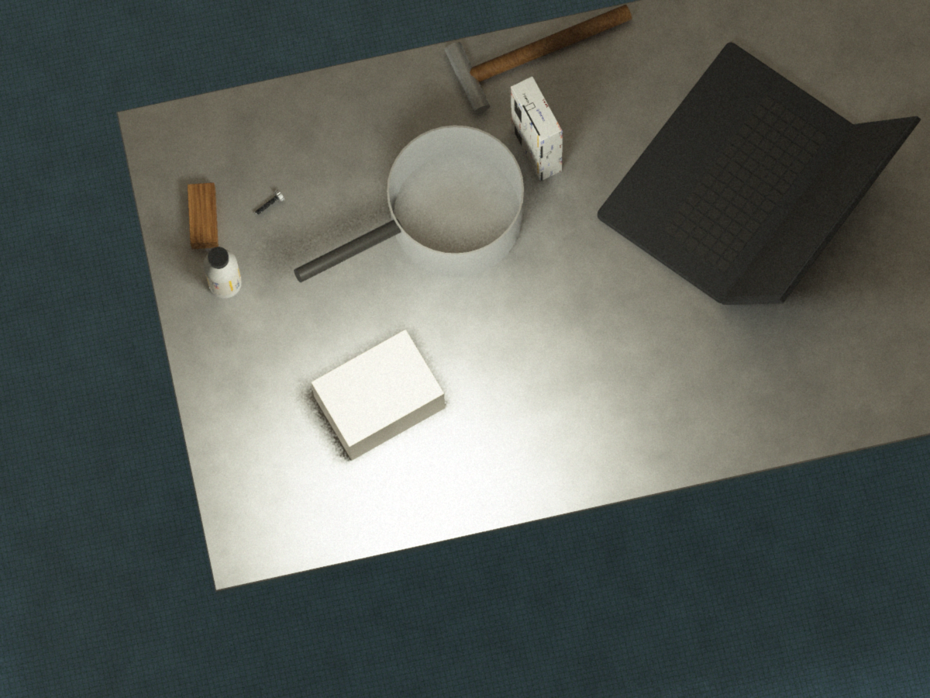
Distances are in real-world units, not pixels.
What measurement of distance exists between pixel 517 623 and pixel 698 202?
97.5 cm

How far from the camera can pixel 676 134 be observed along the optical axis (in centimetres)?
560.9

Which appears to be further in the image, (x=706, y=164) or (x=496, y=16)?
(x=496, y=16)

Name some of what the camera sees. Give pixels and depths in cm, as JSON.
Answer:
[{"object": "laptop", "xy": [749, 181], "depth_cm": 558.5}, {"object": "bottle", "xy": [222, 272], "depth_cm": 546.7}]

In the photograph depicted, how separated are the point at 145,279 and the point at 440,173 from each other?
38.02 inches

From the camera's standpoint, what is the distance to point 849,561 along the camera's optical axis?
6.254 meters

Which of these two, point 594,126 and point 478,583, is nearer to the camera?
point 594,126

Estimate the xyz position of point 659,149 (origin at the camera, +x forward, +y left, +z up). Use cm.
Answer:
(560.3, -28.9, 29.7)

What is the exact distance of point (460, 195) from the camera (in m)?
5.596

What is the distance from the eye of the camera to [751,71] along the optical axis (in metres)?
5.634

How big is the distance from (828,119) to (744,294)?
32.8 cm

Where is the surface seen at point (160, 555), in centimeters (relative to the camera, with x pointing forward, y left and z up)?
(627.9, 50.9, -34.5)

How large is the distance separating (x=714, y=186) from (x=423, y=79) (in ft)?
1.538

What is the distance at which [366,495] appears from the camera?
5.474 meters

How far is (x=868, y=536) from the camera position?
6.265 metres

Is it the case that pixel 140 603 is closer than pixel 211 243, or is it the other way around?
pixel 211 243

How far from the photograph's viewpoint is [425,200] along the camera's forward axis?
5595 millimetres

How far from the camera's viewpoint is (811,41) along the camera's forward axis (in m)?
5.659
